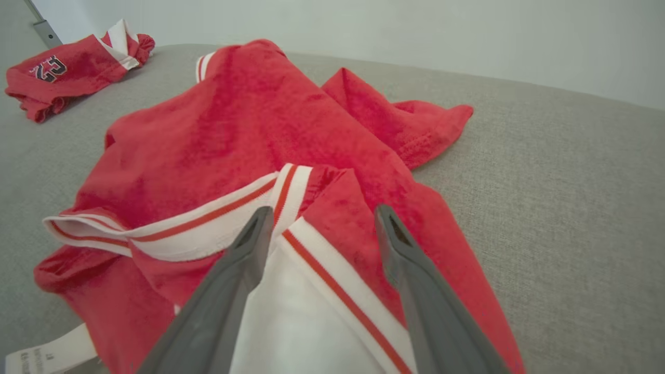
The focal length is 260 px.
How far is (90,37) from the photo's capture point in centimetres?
29.0

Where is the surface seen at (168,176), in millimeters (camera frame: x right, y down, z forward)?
(-91, -17, 137)

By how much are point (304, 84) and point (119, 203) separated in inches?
5.18

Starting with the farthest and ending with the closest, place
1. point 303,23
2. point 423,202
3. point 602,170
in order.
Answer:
point 303,23 → point 602,170 → point 423,202

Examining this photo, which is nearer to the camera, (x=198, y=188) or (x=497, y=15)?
(x=198, y=188)

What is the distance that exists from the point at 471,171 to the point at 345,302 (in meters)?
0.125

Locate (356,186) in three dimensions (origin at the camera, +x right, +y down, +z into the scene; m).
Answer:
(0.011, -0.011, 0.128)

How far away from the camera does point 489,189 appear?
158 mm

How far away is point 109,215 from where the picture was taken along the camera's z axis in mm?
141

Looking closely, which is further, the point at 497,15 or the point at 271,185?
the point at 497,15

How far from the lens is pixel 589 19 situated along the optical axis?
0.330 metres

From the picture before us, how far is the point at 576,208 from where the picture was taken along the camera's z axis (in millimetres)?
145

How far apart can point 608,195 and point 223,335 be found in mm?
219

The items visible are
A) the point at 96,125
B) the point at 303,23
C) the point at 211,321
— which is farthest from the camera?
the point at 303,23

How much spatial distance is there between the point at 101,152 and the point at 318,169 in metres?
0.219

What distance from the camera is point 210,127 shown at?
0.149m

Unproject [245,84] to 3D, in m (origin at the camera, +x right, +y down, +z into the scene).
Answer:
(-0.058, -0.081, 0.165)

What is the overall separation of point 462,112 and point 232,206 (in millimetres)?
167

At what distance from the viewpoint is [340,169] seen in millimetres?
141

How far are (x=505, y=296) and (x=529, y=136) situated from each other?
13.9cm

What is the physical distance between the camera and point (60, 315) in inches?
5.24

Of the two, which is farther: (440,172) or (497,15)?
(497,15)

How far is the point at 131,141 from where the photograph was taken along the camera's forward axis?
0.475ft
